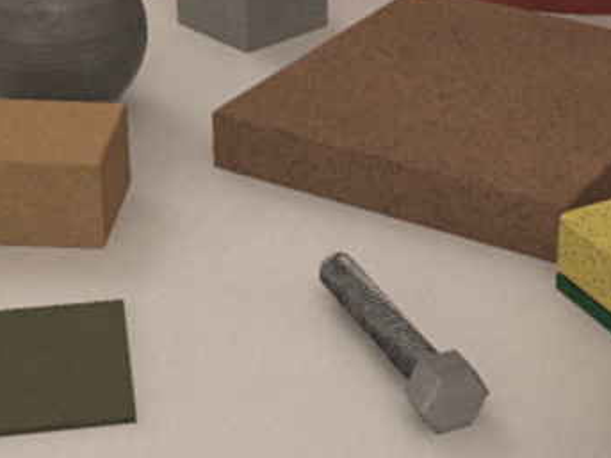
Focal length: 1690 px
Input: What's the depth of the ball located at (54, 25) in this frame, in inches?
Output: 23.5
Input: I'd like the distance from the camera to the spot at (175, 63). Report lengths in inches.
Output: 27.1
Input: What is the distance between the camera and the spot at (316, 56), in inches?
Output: 25.1
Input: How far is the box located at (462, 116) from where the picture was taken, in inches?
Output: 23.2
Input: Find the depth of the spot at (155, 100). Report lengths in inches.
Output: 25.8
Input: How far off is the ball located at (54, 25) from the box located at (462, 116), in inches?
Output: 5.7
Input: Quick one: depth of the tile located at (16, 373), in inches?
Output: 19.2
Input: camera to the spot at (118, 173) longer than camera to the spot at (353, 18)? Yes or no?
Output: no
